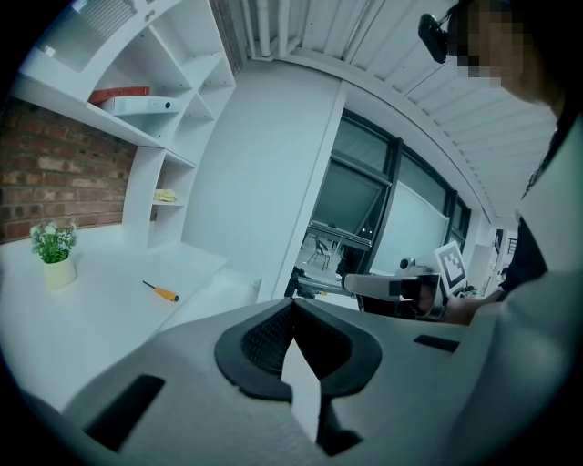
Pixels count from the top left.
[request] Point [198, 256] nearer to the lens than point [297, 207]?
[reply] yes
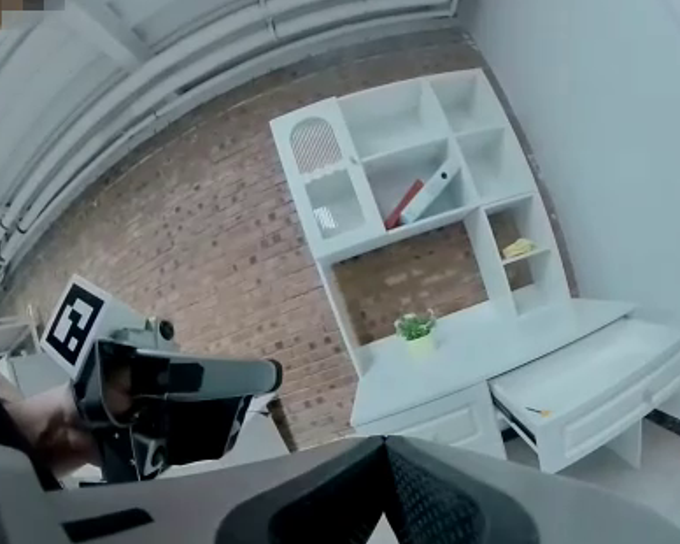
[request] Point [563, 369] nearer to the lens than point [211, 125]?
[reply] yes
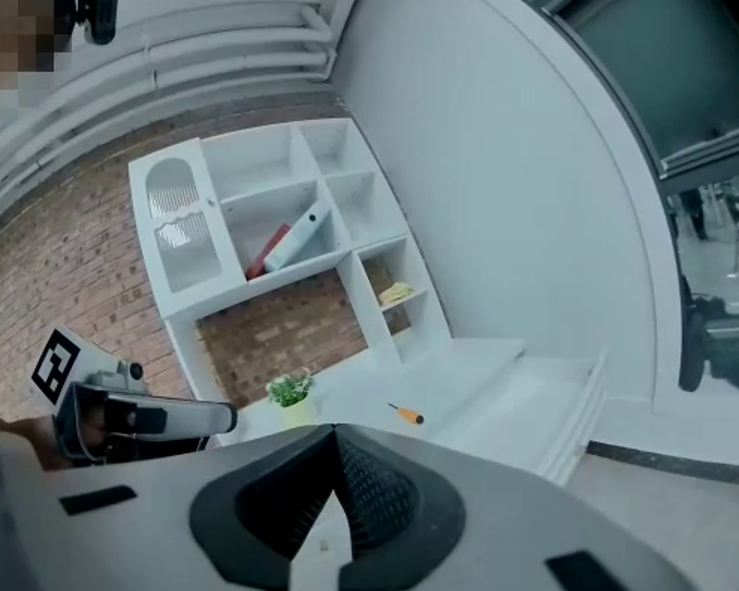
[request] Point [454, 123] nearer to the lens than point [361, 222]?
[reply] yes
